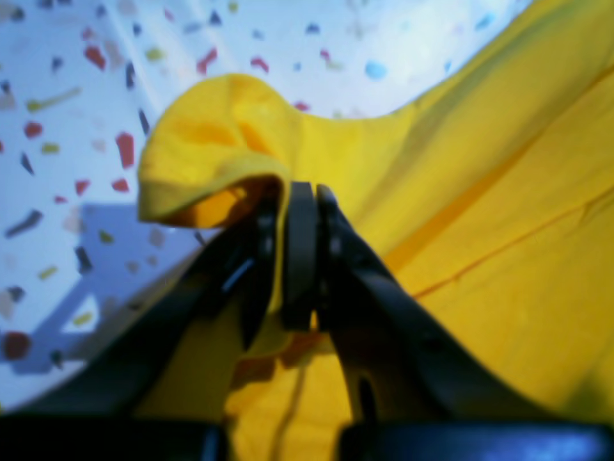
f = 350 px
the T-shirt at (518,255) camera distance = 0.217 metres
camera range to point (554,42) = 0.194 metres
point (2,306) camera depth = 0.166 metres
depth reading for point (228,18) = 0.211 metres
camera-to-point (585,221) distance = 0.226 metres
nearest pick (point (57,121), point (194,361)) = point (194,361)
camera-to-point (390,206) distance = 0.175 metres
